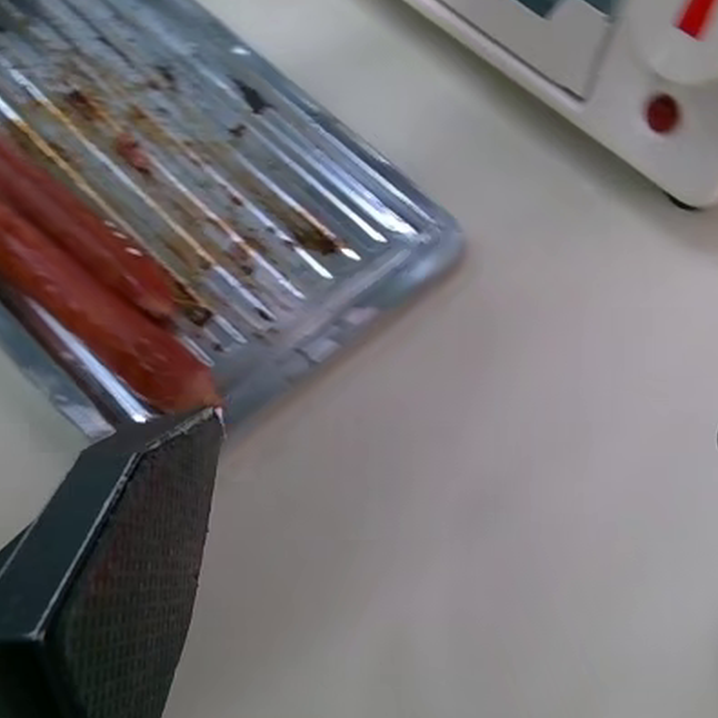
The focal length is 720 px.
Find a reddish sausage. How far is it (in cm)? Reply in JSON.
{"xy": [146, 357], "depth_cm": 19.0}
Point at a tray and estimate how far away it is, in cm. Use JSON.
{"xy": [299, 239], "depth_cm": 24.0}
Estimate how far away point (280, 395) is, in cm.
20.7
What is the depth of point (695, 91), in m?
0.212
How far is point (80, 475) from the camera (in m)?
0.072
